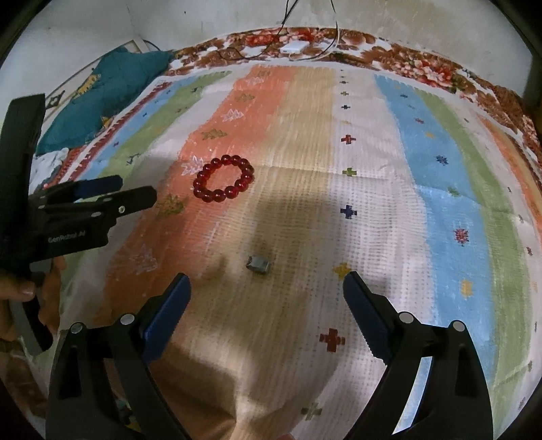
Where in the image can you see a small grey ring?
(258, 263)

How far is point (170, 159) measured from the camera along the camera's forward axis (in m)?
0.268

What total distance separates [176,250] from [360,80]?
0.499m

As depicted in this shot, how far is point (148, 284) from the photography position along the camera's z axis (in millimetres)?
170

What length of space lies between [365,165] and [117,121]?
0.632 metres

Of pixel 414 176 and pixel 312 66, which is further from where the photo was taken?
pixel 312 66

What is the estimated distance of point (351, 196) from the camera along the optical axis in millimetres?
197

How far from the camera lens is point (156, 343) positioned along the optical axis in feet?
0.210

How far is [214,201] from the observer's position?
21.6 centimetres

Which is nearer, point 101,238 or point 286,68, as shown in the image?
point 101,238

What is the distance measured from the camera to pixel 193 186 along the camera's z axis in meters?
0.233

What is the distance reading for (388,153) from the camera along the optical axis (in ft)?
0.745

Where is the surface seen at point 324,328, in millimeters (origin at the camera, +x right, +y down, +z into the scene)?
(40, 79, 137)

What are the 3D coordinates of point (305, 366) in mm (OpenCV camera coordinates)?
(25, 104, 121)

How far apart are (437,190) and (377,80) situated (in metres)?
0.367

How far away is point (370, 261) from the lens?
160 mm

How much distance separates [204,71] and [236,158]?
1.685 feet

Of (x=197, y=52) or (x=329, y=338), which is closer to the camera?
(x=329, y=338)
